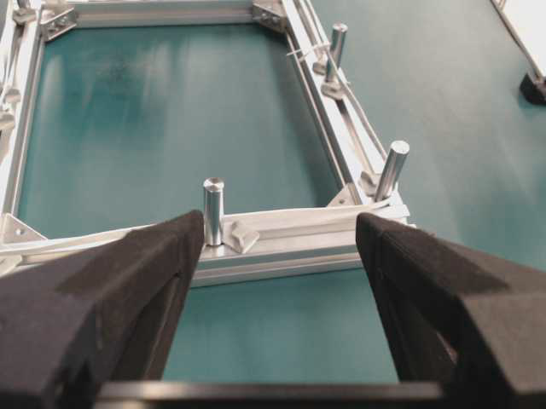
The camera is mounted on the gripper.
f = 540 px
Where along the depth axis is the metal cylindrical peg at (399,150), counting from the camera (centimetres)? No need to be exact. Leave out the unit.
35
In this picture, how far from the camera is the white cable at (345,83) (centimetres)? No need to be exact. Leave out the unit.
47
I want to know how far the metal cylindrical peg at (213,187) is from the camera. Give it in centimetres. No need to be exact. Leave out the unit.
31
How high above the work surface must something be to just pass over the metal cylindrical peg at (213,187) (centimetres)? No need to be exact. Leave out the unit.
8
